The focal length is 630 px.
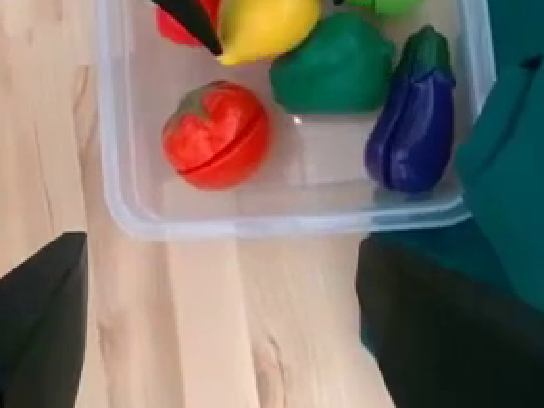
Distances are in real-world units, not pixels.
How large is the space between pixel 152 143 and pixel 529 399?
11.81 inches

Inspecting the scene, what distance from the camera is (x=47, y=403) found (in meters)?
0.076

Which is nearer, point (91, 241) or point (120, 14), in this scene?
point (120, 14)

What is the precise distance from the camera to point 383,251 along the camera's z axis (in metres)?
0.106

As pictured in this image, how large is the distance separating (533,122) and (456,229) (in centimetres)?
8.5

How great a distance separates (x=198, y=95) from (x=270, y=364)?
0.474ft

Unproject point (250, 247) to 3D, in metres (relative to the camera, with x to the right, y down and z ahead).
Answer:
(-0.012, 0.023, 0.340)

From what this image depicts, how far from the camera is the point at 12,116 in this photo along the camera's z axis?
382mm

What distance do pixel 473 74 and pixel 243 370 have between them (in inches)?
7.38

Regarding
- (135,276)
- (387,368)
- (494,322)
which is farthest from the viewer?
(135,276)

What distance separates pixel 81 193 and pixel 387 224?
18.9 centimetres

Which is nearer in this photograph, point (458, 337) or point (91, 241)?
point (458, 337)

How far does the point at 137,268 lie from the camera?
1.175ft

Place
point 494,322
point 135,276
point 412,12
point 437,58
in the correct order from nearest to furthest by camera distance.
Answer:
point 494,322 → point 437,58 → point 412,12 → point 135,276

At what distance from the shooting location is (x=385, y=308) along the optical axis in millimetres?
104

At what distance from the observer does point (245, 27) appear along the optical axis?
0.276 m

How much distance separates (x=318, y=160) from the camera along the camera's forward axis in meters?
0.331

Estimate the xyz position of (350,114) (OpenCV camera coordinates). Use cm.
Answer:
(3.8, -4.6, 32.7)

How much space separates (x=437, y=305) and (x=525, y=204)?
0.452 feet

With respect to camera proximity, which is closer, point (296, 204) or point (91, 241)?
point (296, 204)

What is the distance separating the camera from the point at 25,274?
84mm

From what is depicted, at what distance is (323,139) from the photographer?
33.0cm

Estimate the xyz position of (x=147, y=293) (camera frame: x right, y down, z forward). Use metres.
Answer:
(-0.072, 0.051, 0.356)
